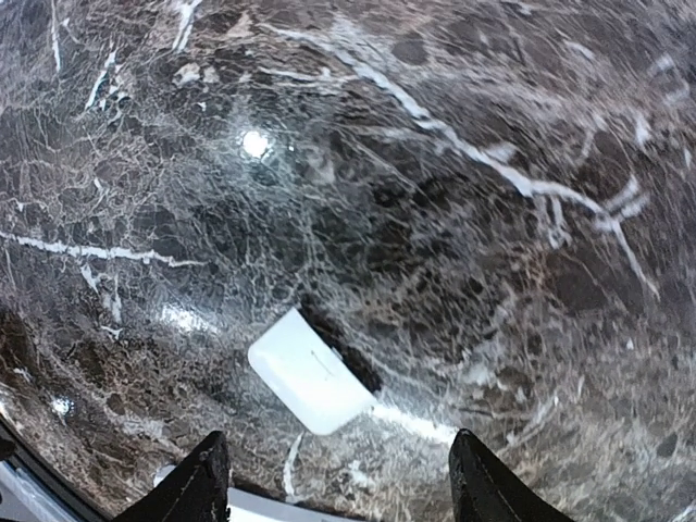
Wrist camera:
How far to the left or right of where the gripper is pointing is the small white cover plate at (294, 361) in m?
0.020 left
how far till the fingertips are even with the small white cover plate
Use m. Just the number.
0.060
